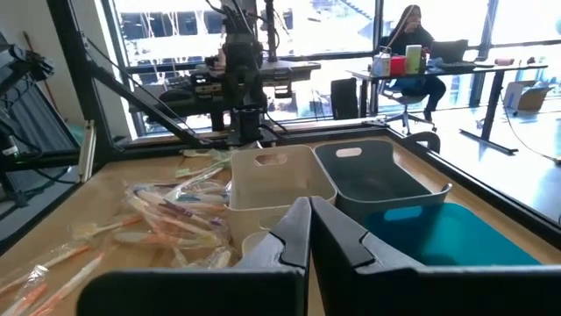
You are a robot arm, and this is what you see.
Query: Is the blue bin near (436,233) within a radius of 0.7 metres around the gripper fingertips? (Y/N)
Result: Y
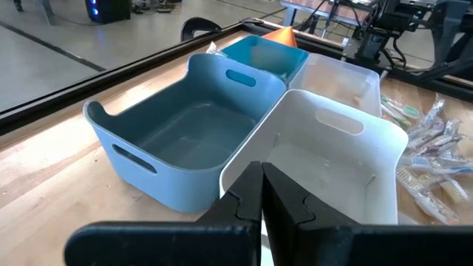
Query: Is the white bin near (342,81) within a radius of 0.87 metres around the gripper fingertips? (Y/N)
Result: Y
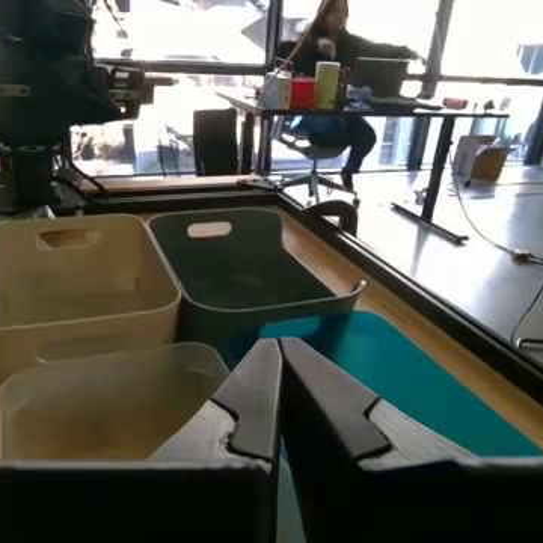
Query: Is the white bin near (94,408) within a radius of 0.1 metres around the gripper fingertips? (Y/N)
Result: N
